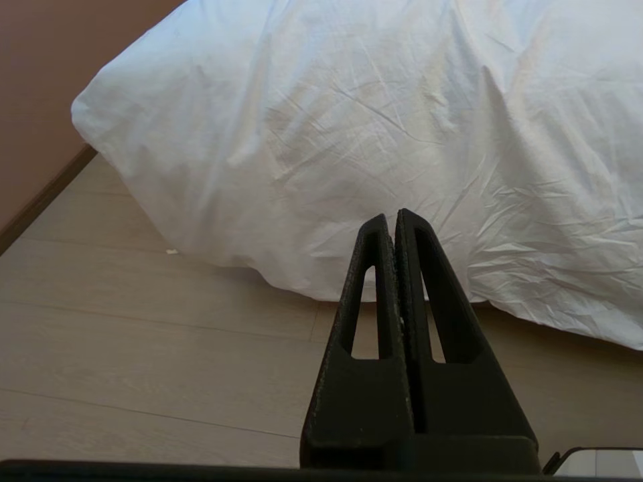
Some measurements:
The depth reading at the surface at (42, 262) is 118.0 cm.
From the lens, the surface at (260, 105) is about 61.0 cm away.
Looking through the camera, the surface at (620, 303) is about 56.9 cm away.
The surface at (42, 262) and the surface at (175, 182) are 68.9 cm apart.
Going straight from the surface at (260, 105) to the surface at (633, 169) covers 47.7 cm.
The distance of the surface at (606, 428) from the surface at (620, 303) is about 31.3 cm.
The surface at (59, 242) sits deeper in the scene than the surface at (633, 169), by 73.7 cm.
